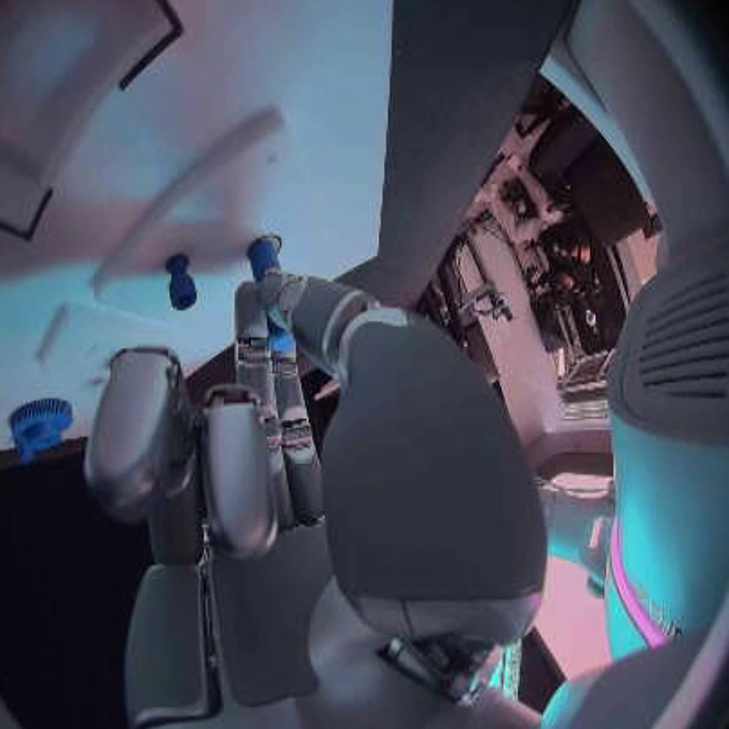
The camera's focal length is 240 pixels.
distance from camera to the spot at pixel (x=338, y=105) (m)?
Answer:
Approximately 0.083 m.
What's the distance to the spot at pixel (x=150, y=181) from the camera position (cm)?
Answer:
I'd say 5.8 cm.
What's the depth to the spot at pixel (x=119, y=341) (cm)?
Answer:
Looks like 10.6 cm.
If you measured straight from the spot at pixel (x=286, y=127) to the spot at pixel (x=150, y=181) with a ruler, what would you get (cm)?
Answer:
Estimated: 5.6 cm.
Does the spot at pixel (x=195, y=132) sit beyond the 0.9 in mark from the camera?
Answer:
yes
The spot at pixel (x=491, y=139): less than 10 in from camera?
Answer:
yes
